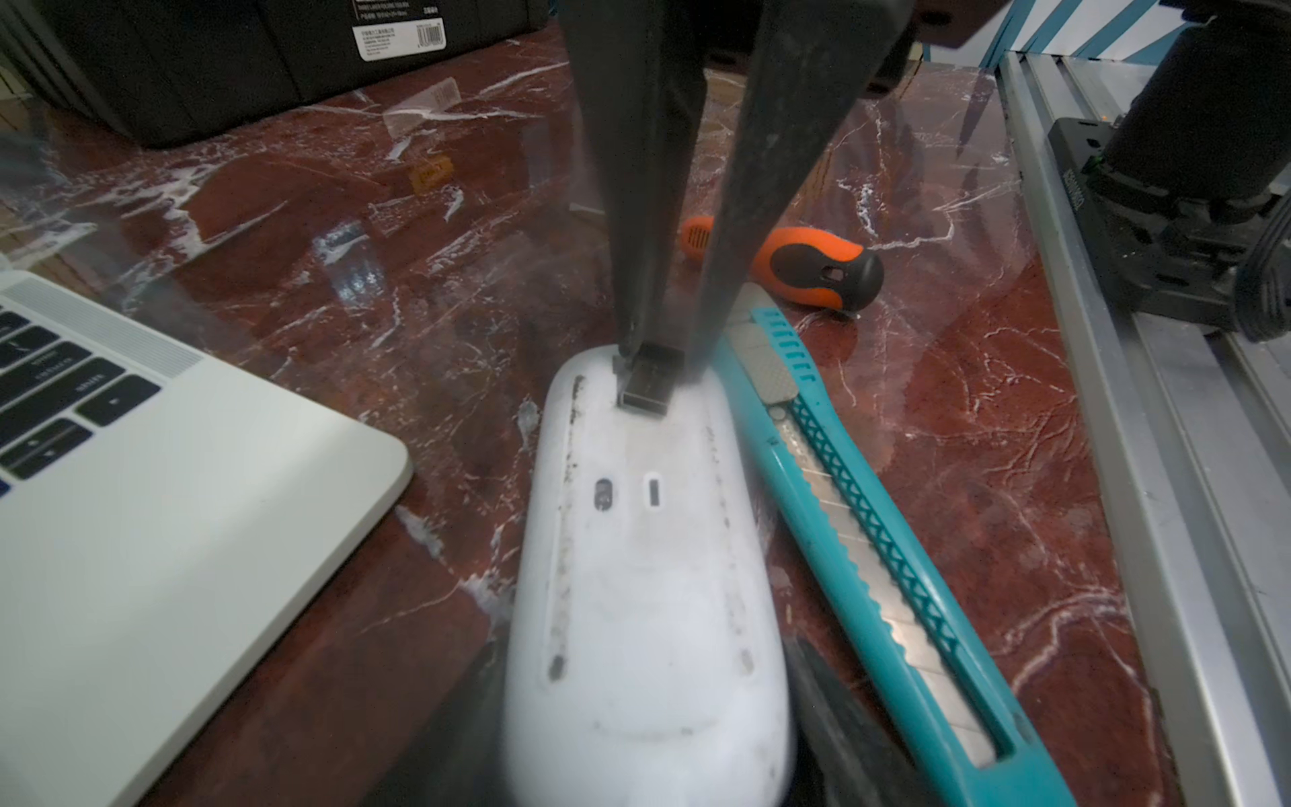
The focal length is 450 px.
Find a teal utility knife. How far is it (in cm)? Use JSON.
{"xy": [979, 752], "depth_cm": 8.8}
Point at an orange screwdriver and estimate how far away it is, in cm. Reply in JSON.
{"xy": [817, 270], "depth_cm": 17.3}
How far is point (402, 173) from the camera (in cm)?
26.7
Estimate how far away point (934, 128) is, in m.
0.319
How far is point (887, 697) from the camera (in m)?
0.094
